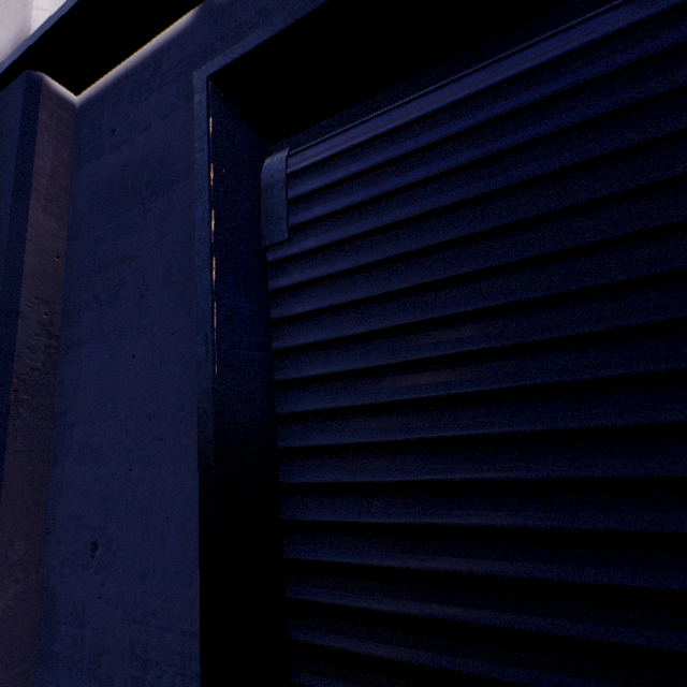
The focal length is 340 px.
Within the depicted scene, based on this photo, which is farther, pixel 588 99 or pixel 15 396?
pixel 15 396

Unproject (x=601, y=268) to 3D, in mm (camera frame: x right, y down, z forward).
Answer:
(774, -224, 1029)

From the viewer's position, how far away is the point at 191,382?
4.15 ft

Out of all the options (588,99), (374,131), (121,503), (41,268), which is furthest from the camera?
(41,268)

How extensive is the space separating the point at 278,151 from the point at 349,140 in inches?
16.5

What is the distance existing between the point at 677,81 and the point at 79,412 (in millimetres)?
2464

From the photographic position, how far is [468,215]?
48.0 inches

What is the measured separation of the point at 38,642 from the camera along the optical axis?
141 cm

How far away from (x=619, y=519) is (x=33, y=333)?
7.64ft

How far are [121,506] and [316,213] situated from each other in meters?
1.41

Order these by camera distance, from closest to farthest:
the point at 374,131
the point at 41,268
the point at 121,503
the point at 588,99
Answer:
the point at 588,99 < the point at 121,503 < the point at 374,131 < the point at 41,268

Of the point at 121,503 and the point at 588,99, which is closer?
the point at 588,99

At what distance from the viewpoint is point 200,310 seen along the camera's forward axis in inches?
48.6

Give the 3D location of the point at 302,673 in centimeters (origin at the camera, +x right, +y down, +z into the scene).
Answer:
(-15, 118, 123)

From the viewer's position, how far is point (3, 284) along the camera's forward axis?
1550 millimetres

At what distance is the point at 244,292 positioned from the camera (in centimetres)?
138

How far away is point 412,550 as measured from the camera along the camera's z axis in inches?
44.6

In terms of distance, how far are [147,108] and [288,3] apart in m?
0.81

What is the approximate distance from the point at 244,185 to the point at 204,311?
66 centimetres

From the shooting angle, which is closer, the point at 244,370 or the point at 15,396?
the point at 244,370

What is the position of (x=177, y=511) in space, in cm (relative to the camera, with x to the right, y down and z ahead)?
(-58, 59, 120)

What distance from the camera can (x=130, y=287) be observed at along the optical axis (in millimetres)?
1499

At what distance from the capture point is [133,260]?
1518 mm
